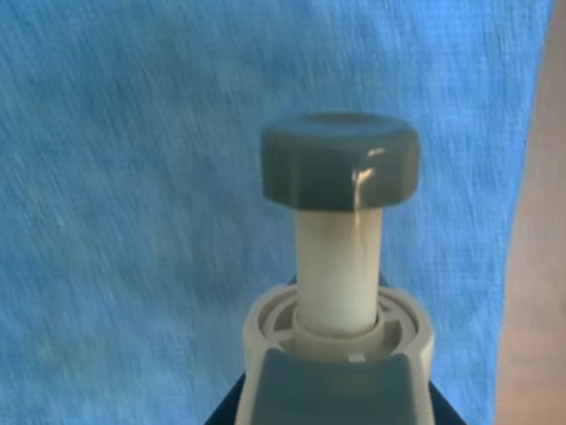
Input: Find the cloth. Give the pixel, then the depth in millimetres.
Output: <96, 183>, 217 millimeters
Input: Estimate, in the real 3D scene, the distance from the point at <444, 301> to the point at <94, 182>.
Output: 176 millimeters.
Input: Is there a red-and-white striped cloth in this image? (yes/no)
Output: No.
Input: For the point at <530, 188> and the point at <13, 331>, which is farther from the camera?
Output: The point at <13, 331>.
